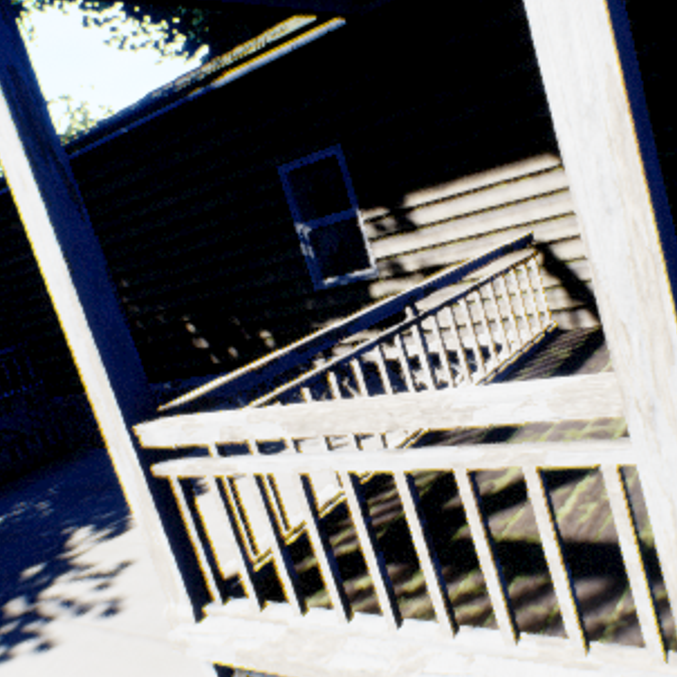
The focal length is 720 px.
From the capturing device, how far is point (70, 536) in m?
9.05

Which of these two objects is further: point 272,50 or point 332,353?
point 332,353

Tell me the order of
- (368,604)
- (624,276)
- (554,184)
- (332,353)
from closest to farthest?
(624,276), (368,604), (554,184), (332,353)

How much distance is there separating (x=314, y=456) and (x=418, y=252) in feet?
18.0

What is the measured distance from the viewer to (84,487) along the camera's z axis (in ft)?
36.6

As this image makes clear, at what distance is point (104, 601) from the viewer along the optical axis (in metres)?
6.87

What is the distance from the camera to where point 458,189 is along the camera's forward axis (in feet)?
24.7

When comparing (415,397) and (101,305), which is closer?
(415,397)

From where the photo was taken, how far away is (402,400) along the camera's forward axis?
247cm

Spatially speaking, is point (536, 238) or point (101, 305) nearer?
point (101, 305)

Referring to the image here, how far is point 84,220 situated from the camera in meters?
3.39

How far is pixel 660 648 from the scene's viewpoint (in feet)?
7.07

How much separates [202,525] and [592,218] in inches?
96.2

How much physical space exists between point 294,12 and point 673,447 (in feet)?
16.0

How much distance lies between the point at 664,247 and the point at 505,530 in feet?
7.21

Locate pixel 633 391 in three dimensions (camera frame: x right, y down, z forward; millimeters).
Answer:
(808, 143, 1884)

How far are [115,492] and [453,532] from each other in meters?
7.64

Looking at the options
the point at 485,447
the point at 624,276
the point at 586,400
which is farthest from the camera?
the point at 485,447

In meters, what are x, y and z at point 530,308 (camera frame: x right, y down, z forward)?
(2.06, -0.32, 7.43)

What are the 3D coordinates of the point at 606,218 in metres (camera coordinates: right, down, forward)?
(0.70, -0.31, 1.79)

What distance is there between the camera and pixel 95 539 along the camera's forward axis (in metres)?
8.67

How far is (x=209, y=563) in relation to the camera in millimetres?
3502

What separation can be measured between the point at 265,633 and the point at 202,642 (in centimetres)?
33
